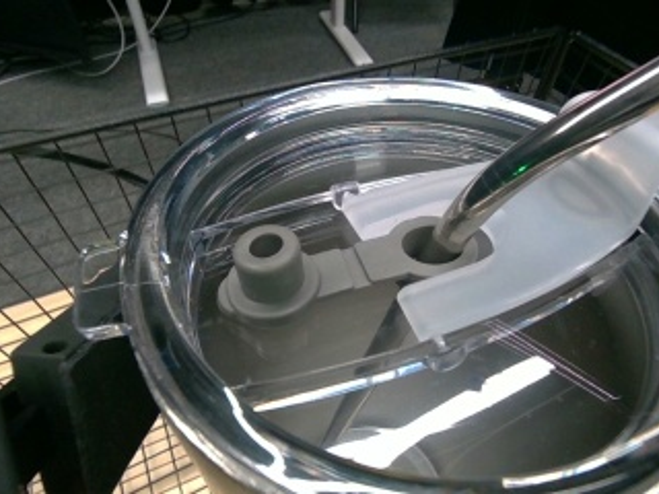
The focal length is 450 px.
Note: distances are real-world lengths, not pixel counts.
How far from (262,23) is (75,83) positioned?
810mm

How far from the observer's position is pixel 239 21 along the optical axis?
1978 mm

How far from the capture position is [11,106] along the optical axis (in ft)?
4.986

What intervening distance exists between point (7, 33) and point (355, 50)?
3.913ft

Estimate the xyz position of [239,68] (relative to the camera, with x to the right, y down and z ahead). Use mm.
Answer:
(-339, -682, 1725)

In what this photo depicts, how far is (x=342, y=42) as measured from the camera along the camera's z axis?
184.6cm

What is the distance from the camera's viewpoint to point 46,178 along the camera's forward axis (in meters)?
1.311

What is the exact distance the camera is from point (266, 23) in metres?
1.978

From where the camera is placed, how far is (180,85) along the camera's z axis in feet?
5.360

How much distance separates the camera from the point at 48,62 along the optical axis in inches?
66.75

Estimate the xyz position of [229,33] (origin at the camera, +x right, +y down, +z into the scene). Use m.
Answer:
(-0.418, -0.899, 1.900)

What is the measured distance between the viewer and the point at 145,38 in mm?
1677

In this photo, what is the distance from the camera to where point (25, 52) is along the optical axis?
1561mm

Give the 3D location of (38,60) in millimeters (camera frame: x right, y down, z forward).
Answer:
(-1072, -689, 1704)
